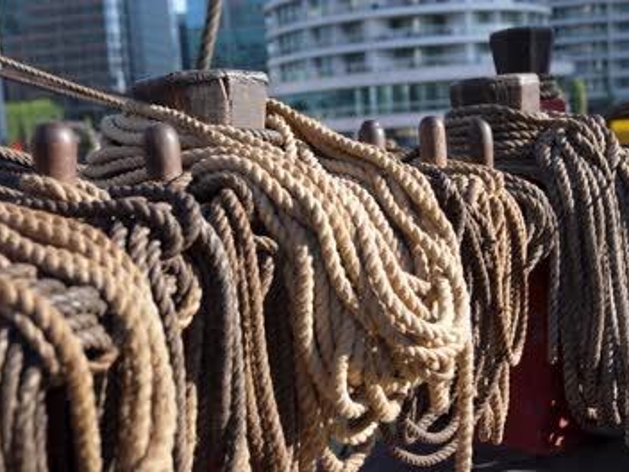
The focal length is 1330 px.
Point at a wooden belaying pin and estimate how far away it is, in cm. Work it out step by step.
Pixel: (163, 152)
Edges: (158, 124), (167, 181)
Apparent size = sqrt((167 - 158)**2 + (181 - 124)**2) = 58 px
True size ~ 8.8 cm
Distance from the camera = focal length * true size / apparent size = 1330 * 8.8 / 58 = 201.8 cm
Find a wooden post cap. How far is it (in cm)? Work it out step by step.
Pixel: (209, 95)
Edges: (131, 88), (265, 101)
Apparent size = sqrt((265 - 131)**2 + (101 - 88)**2) = 135 px
True size ~ 23.2 cm
Distance from the camera = focal length * true size / apparent size = 1330 * 23.2 / 135 = 228.6 cm
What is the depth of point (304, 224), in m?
1.976
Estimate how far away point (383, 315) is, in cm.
197.6
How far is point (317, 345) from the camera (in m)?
2.005
